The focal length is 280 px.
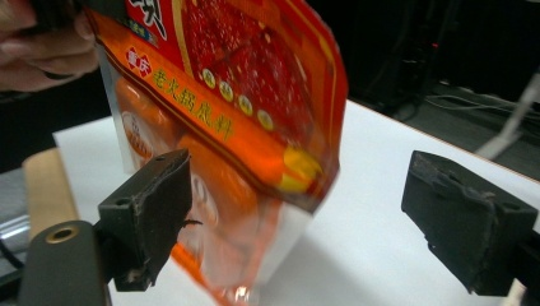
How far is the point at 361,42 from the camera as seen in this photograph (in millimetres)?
1443

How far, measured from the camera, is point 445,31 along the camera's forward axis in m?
1.33

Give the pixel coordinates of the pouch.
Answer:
(255, 96)

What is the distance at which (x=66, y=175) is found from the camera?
44.1 centimetres

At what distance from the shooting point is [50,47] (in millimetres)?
203

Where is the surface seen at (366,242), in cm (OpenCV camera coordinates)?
(10.7, 10.0, 30.7)

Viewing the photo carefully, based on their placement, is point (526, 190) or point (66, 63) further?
point (526, 190)

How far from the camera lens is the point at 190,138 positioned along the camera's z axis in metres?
0.15

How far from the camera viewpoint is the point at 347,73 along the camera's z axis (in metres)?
1.56

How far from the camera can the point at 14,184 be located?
52.95 inches

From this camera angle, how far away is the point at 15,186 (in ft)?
4.36

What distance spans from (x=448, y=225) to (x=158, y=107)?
144 mm

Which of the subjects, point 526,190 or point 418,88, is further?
point 418,88

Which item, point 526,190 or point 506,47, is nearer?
point 526,190

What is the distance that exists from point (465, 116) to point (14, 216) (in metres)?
2.42

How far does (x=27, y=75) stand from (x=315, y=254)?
316 millimetres

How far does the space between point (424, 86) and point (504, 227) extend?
182.8cm

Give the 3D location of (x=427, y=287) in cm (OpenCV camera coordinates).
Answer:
(15.2, 13.0, 26.5)
